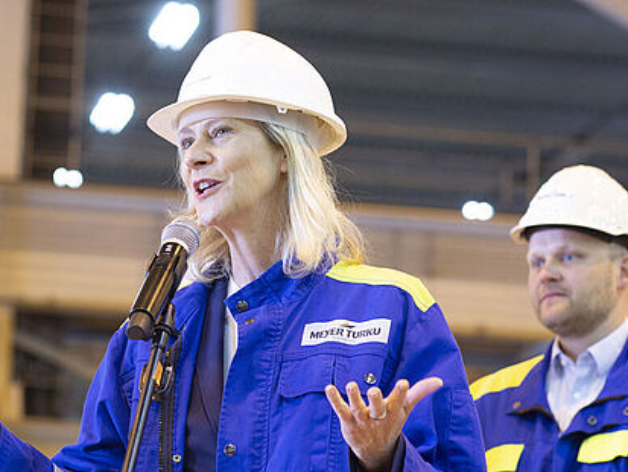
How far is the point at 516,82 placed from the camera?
66.8 feet

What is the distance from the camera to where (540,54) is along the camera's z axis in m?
19.6

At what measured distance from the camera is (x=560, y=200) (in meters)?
4.30

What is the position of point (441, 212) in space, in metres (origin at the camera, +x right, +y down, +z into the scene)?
(1.00, -0.18, 12.19)

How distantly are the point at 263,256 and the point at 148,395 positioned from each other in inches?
20.1

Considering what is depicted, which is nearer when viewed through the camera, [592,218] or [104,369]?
[104,369]

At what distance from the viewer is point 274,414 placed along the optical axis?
8.89 feet

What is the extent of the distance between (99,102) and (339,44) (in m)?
3.63

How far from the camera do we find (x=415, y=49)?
766 inches

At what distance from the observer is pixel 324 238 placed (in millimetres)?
2898

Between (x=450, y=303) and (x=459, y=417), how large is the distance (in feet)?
30.6

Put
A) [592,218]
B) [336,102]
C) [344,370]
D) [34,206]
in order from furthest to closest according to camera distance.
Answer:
[336,102] → [34,206] → [592,218] → [344,370]

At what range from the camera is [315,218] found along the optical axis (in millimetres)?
2893

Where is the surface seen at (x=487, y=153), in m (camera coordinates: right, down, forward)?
(2.42, -1.16, 21.76)

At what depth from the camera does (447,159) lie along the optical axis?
21.8 metres

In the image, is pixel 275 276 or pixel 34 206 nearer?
pixel 275 276

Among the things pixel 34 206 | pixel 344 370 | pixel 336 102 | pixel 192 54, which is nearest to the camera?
pixel 344 370

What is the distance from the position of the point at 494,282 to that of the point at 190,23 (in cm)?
536

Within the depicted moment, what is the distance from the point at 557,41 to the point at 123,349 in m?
16.9

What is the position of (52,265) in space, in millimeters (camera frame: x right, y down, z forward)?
(-1961, 222, 11465)

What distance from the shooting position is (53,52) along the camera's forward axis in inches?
490

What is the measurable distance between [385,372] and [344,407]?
1.16 ft

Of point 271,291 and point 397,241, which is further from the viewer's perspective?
point 397,241
